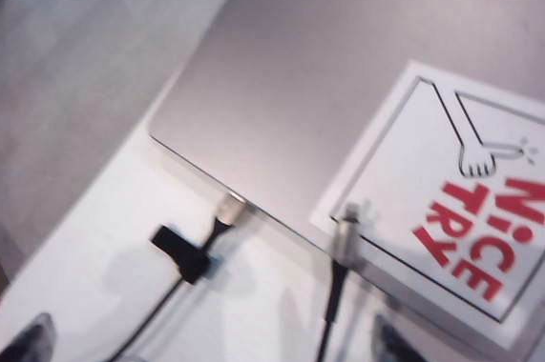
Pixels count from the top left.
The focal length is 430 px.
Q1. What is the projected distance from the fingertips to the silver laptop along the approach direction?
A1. About 14.7 centimetres

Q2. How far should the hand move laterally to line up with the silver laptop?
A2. 6.7 centimetres right

